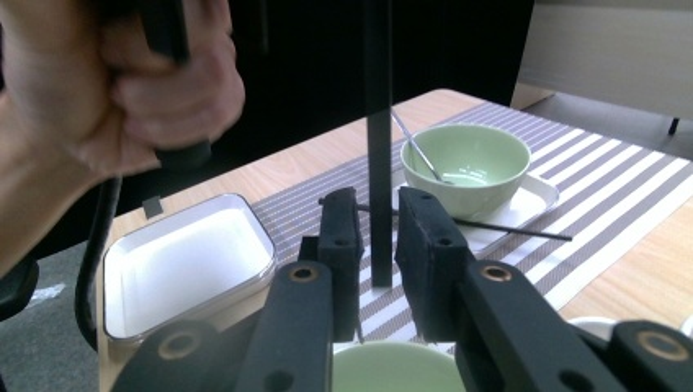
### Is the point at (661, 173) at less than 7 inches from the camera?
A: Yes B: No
B: No

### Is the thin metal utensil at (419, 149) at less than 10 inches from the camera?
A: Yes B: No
B: No

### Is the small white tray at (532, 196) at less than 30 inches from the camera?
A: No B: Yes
B: Yes

